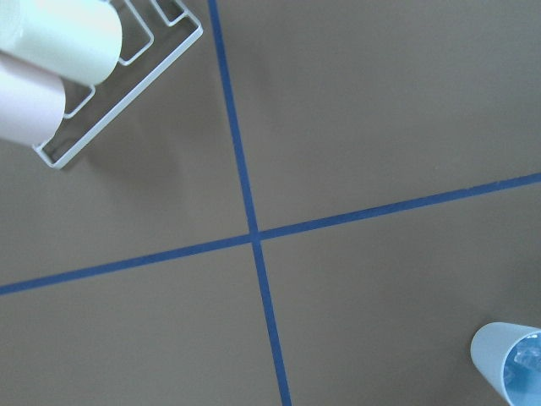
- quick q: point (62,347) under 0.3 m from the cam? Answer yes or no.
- no
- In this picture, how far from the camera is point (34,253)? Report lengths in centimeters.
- 44.0 cm
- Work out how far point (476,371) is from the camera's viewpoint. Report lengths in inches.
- 16.1 in
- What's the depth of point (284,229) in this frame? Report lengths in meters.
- 0.428 m
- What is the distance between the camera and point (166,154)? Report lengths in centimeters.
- 44.1 cm
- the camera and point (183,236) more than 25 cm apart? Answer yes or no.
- yes
